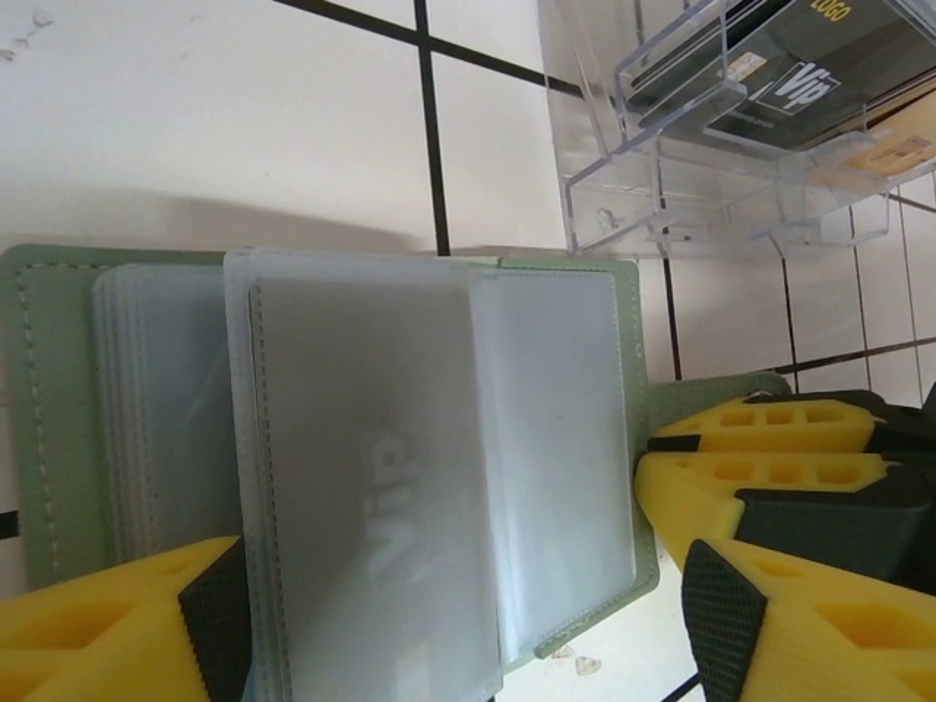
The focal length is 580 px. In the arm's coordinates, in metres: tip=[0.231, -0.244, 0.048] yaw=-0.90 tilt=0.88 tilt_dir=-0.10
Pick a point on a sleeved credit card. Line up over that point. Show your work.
Sleeved credit card: pixel (375, 543)
Where the gripper would land: (395, 543)
Offset right in the picture ≈ -0.005 m
Offset up in the picture ≈ 0.000 m
Picture right, in the arm's axes = (cos(yaw), sin(yaw)) = (cos(-0.90), sin(-0.90)) = (0.622, -0.783)
Picture up, in the arm's axes = (-sin(yaw), cos(yaw)) = (0.783, 0.622)
Move = offset right × picture right + offset up × picture up = -0.005 × (0.622, -0.783) + 0.000 × (0.783, 0.622) = (-0.003, 0.004) m
Target = tip + move = (0.231, -0.244) + (-0.003, 0.004) = (0.228, -0.240) m
Length of the move = √((-0.003)² + 0.004²) = 0.005 m
Lined up before moving (within 0.02 m)? 0.005 < 0.02, so yes
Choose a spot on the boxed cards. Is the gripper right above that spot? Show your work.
Boxed cards: pixel (791, 73)
Where the gripper would land: (395, 543)
Offset right in the picture ≈ 0.094 m
Offset up in the picture ≈ 0.115 m
Picture right, in the arm's axes = (cos(yaw), sin(yaw)) = (cos(-0.90), sin(-0.90)) = (0.622, -0.783)
Picture up, in the arm's axes = (-sin(yaw), cos(yaw)) = (0.783, 0.622)
Move = offset right × picture right + offset up × picture up = 0.094 × (0.622, -0.783) + 0.115 × (0.783, 0.622) = (0.149, -0.002) m
Target = tip + move = (0.231, -0.244) + (0.149, -0.002) = (0.380, -0.246) m
Length of the move = √(0.149² + (-0.002)²) = 0.149 m
Lined up (within 0.02 m)? 0.149 ≥ 0.02, so no
